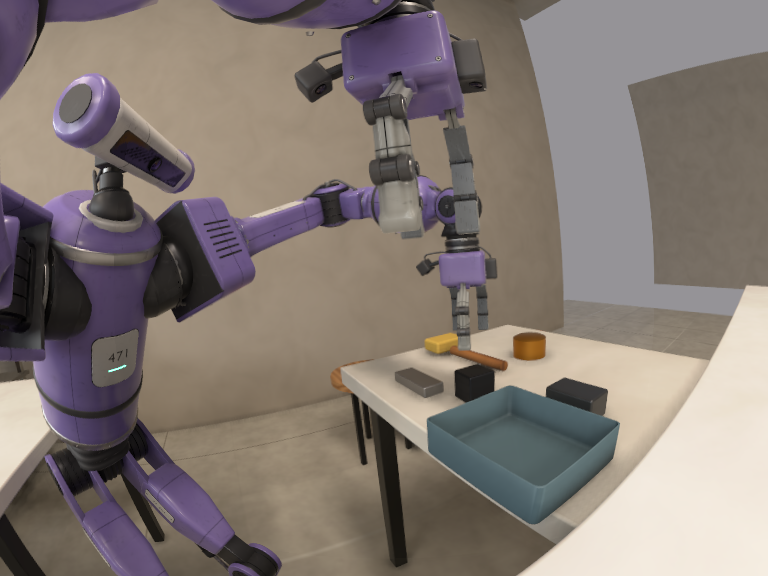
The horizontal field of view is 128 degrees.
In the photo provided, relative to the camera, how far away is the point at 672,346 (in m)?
2.530

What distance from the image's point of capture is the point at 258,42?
2.125 meters

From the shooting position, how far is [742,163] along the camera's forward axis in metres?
3.668

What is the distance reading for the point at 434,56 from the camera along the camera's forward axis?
191 millimetres

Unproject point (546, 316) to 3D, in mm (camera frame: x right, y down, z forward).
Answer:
(1898, 333, 3712)

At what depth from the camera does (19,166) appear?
1365mm

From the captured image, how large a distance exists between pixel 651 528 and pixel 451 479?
1.449 meters

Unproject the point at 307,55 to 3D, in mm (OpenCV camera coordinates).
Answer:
(-623, -1892, 2316)

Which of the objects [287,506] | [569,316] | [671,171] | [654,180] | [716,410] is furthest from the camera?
[654,180]

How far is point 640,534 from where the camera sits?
200 millimetres

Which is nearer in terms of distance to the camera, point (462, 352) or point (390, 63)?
point (390, 63)

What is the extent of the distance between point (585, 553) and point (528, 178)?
12.638ft

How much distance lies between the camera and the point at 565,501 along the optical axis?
1.010 ft

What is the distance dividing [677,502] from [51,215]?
0.786m

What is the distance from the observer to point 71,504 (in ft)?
1.202

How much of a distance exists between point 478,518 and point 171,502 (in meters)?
1.169

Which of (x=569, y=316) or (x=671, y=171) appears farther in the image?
(x=671, y=171)

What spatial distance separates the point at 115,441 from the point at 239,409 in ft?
6.514

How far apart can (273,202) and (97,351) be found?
210.0 centimetres

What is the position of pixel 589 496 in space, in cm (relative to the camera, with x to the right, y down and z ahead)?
(24.7, 25.0, 30.9)

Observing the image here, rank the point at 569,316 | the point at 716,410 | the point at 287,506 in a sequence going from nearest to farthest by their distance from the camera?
the point at 716,410 → the point at 287,506 → the point at 569,316

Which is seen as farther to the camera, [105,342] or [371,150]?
[371,150]

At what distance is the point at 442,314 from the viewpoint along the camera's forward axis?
118.68 inches
